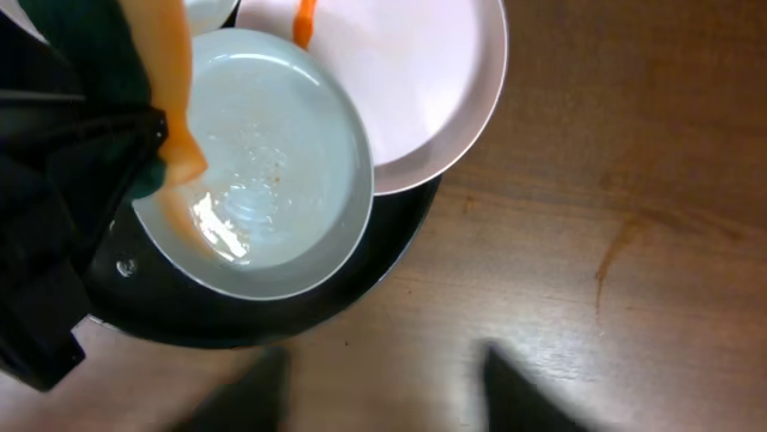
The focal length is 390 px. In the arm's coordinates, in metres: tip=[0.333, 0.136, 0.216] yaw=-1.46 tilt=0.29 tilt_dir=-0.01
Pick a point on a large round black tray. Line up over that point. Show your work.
Large round black tray: at (152, 301)
Going straight down, the gripper lands at: (371, 219)
Error right in the picture ~ -0.181 m
Error up in the picture ~ -0.069 m
Picture right, in the arm's axes = (cos(yaw), sin(yaw)) = (cos(-1.46), sin(-1.46)) = (0.111, -0.994)
Picture up, in the arm's axes = (-sin(yaw), cos(yaw)) = (0.994, 0.111)
Move = error right * picture right + error up * picture up = -0.181 * (0.111, -0.994) + (-0.069) * (0.994, 0.111) = (-0.089, 0.172) m
Goal = tip + move = (0.333, 0.136) + (-0.089, 0.172) = (0.244, 0.308) m
Distance to move = sqrt((-0.089)**2 + 0.172**2) = 0.194 m
Lined up to begin with (within 0.02 m)? 0.194 >= 0.02, so no
